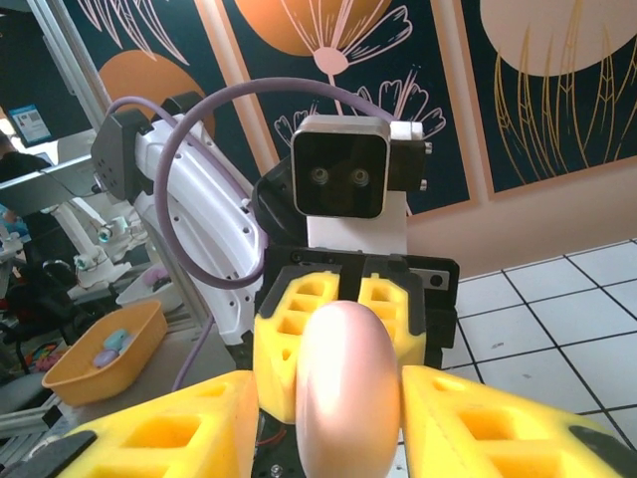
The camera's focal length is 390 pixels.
- 3D distance between the point at [279, 29] and the point at [107, 292]: 101 cm
- deeper of the point at [199, 25] and the point at [100, 278]: the point at [100, 278]
- lens-to-point at [279, 29] distance: 63 cm
- range to the point at [176, 444]: 7 cm
- proximity winner the point at [224, 57] vs the point at [473, 405]: the point at [473, 405]
- distance between the point at [199, 25] and the point at [224, 57]: 6 cm
- viewer distance to the point at [107, 292]: 125 cm
- Euclidean distance the point at [176, 444] to the point at [100, 278]: 141 cm
